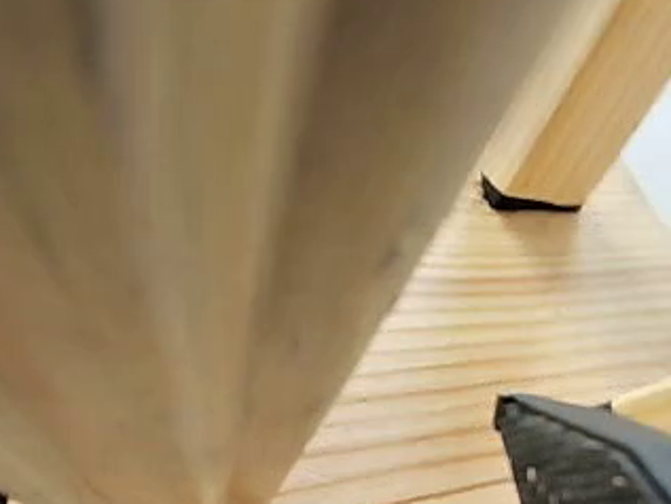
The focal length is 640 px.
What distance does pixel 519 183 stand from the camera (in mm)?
204

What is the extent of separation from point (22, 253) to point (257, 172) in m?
0.019

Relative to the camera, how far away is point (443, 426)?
0.472 ft

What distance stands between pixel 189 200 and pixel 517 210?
172 mm

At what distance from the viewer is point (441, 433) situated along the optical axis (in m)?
0.143

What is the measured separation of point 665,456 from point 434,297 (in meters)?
0.107

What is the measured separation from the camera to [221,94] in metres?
0.048

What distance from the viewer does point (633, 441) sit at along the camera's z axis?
0.235 feet

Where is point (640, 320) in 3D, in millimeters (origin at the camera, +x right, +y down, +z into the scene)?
(87, 20, 192)

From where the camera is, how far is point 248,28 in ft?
0.154

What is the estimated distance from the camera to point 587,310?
0.189 meters

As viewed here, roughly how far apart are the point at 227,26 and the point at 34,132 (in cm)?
1.5

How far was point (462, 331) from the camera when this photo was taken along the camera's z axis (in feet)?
0.555

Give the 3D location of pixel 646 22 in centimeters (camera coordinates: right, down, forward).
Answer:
(7.6, -5.5, 17.9)

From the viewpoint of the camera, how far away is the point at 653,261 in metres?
0.210

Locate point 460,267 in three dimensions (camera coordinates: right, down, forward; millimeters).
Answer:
(35, 5, 186)

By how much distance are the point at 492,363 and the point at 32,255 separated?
0.440 ft
